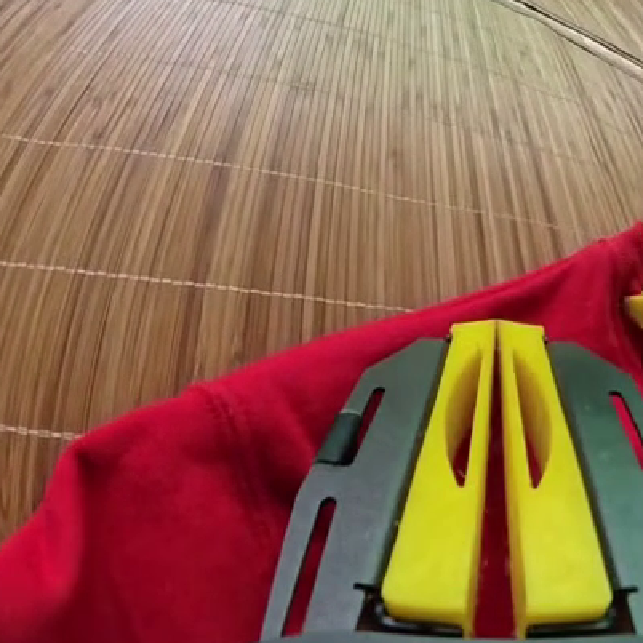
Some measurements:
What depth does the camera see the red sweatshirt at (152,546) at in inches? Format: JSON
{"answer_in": 4.3}
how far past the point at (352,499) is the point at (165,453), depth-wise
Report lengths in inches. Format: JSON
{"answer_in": 1.6}
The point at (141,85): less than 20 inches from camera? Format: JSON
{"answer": true}
